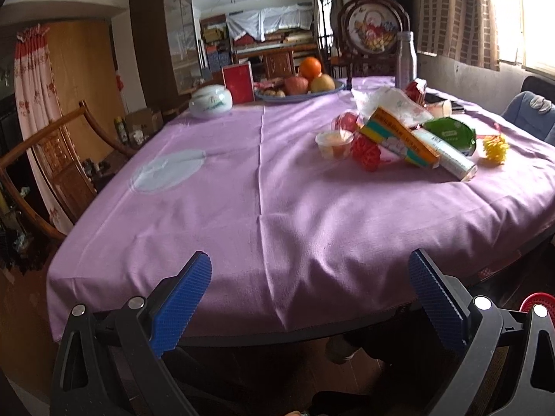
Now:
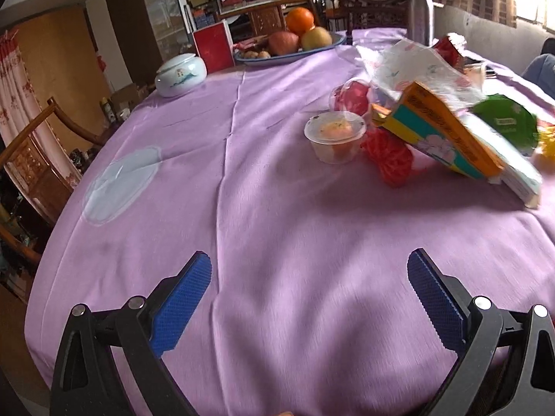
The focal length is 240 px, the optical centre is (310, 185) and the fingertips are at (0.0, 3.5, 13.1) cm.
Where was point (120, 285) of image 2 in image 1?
[178, 222]
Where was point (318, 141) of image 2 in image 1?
[323, 143]
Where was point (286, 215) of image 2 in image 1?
[303, 182]
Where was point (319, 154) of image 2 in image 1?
[323, 155]
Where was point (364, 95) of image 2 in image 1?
[354, 121]
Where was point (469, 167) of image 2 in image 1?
[417, 157]
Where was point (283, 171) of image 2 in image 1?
[300, 163]
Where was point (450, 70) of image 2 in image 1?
[411, 103]
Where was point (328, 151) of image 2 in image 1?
[329, 153]
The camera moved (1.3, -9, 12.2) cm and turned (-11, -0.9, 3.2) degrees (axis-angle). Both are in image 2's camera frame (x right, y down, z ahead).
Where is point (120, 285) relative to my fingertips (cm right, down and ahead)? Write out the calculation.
Match in image 1: (178, 222)
Lens distortion: too large to triangulate
Depth ~ 15.4 cm
Right of the camera ~ -17.5 cm
Down from the camera ~ 9.2 cm
From the fingertips = (right, down, depth) - fingertips = (-17.5, 9.2, 15.4) - (0.0, 3.5, 13.1) = (-17.5, 5.7, 2.3) cm
Would closing now pinch that exact spot? no
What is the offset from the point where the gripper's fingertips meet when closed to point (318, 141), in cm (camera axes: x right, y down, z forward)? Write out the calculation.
Match in image 1: (323, 143)
Lens distortion: small
With the camera's turn undone = (323, 143) rotated by (11, 0.9, -3.2) degrees = (324, 92)
Shift in y = 92 - 141 = -49 px
Pixels from centre = 92 - 185 = -93 px
Depth = (focal length * move down - pixels from centre * move ahead) / shift = (240 * (-9) - (-93) * 12.2) / (-49) = (-2160 - (-1134.6)) / (-49) = -1025.4 / (-49) = 20.9 cm
Right of the camera = (x - centre x) * depth / focal length = (318 - 310) * 20.9 / 240 = 0.7 cm
Down from the camera = (y - centre y) * depth / focal length = (141 - 185) * 20.9 / 240 = -3.8 cm
From the fingertips = (right, down, depth) - fingertips = (0.7, -3.8, 20.9) - (0.0, 3.5, 13.1) = (0.7, -7.3, 7.8) cm
Would closing now pinch that exact spot? no
